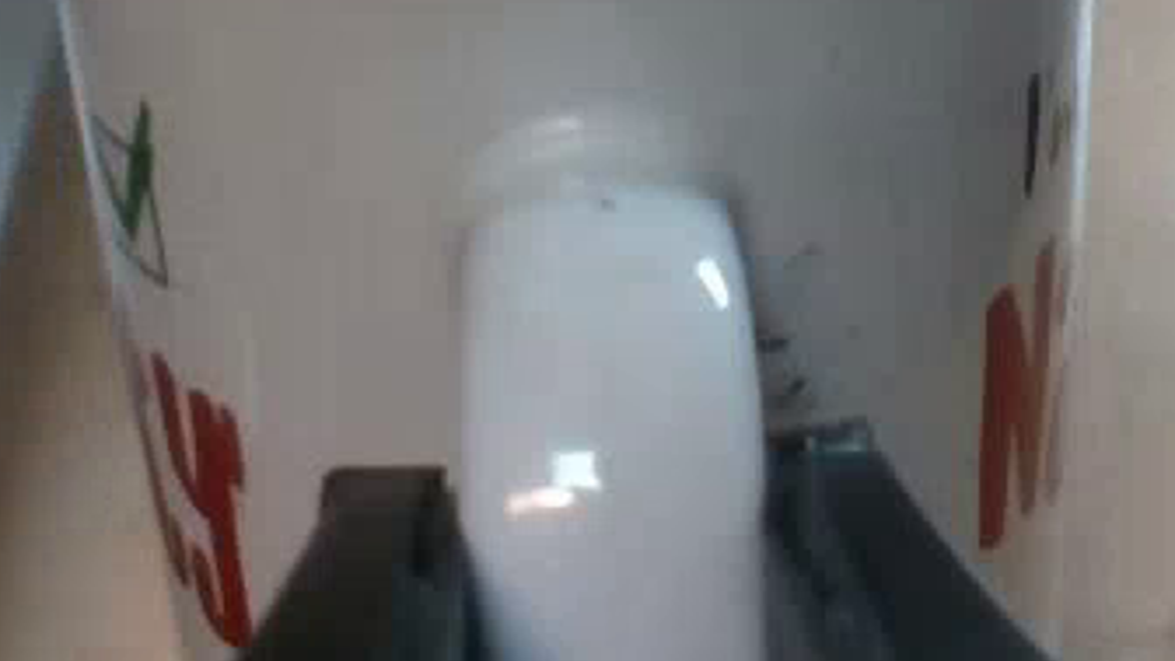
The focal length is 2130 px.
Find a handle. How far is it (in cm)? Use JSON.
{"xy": [610, 480], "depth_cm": 10.5}
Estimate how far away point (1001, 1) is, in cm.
14.2
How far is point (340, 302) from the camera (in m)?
0.143
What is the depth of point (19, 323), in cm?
28.3
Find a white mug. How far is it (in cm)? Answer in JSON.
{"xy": [578, 33], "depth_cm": 12.8}
